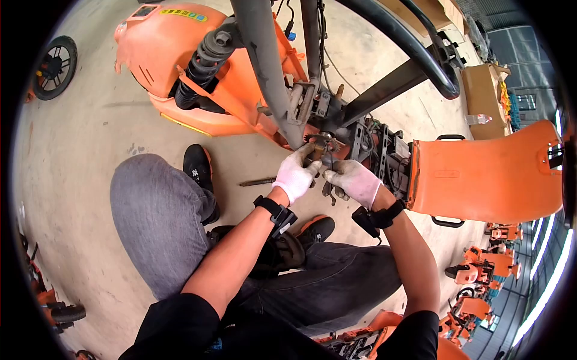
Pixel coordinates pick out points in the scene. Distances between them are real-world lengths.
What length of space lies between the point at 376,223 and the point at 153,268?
0.365 meters

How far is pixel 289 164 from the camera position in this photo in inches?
13.88

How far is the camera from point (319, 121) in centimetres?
42.7

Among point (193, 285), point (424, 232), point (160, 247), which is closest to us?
point (160, 247)

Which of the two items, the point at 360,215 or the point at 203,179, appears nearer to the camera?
the point at 360,215

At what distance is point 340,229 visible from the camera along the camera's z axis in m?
0.744

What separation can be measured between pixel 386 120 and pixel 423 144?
0.246 meters

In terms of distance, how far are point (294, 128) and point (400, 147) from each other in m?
0.394

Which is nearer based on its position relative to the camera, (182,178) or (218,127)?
(182,178)

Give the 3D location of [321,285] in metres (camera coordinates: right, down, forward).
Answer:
(0.052, 0.214, 0.344)

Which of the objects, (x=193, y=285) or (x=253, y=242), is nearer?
(x=193, y=285)

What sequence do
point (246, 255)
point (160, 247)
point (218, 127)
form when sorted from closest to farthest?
point (160, 247) → point (246, 255) → point (218, 127)

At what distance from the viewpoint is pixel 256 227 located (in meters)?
0.299

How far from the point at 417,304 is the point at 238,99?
491 millimetres

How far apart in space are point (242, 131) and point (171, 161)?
340mm

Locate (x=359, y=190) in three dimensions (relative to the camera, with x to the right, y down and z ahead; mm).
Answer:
(108, 13, 305)

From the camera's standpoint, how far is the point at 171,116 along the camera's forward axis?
0.314 m

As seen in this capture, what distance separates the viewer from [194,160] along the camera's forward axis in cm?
49.4

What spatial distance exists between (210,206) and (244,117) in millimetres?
268

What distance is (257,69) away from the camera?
0.535ft

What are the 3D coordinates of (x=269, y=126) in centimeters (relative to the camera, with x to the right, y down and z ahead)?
(-5.8, -12.1, 38.4)

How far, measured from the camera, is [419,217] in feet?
3.061

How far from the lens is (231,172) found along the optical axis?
23.34 inches
